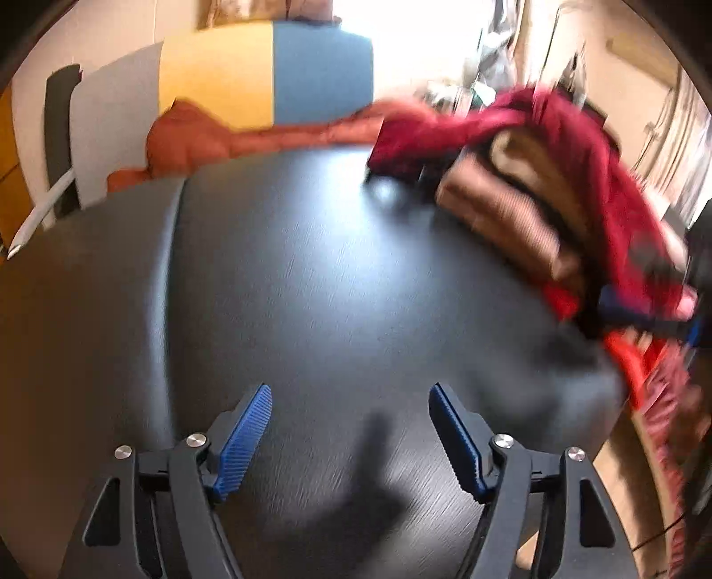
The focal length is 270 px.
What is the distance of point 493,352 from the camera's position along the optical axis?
195mm

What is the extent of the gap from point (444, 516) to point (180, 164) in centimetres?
70.1

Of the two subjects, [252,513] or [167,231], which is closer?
[252,513]

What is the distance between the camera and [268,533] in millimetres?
106

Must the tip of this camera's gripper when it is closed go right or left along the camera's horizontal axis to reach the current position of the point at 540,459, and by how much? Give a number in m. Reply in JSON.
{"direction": "right", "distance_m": 0.063}

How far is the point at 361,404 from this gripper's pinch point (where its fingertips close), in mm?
41

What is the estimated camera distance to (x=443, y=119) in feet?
0.941

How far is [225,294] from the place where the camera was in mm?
204

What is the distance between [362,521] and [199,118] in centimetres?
83.6

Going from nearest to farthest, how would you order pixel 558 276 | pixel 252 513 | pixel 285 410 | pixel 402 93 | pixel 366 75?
pixel 252 513, pixel 285 410, pixel 558 276, pixel 366 75, pixel 402 93

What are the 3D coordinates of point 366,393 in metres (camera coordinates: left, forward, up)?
(-0.010, 0.168, -0.053)

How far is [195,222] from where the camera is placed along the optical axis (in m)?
0.261

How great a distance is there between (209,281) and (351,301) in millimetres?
122

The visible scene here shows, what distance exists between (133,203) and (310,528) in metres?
0.434

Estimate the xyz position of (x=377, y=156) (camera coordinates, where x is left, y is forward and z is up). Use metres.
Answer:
(-0.037, 0.338, 0.213)

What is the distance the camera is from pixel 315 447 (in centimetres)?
14.3

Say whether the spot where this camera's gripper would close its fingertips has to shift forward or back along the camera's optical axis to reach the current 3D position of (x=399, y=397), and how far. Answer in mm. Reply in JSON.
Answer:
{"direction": "forward", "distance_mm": 37}

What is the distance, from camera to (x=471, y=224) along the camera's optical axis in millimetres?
304

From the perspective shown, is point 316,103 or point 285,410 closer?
point 285,410

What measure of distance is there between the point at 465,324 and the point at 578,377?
0.133 meters

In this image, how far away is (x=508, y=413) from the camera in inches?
6.41

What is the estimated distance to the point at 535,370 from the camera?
18.6 centimetres

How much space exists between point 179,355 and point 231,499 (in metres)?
0.105

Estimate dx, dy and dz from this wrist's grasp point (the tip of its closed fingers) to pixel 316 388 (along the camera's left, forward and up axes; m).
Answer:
(0.021, 0.036, -0.015)

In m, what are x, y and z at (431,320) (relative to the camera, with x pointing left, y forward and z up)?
(-0.064, 0.209, -0.009)

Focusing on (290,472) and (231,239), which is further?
(231,239)

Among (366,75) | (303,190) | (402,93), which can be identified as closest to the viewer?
(303,190)
